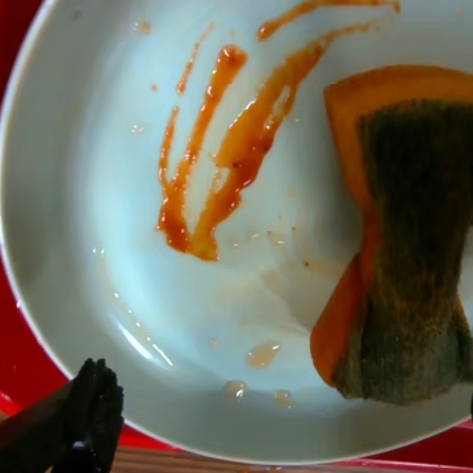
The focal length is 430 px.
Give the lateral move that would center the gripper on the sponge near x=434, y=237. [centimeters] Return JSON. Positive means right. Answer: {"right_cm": 3.5}
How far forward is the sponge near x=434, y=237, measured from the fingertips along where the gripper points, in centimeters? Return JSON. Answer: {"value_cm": 2.4}
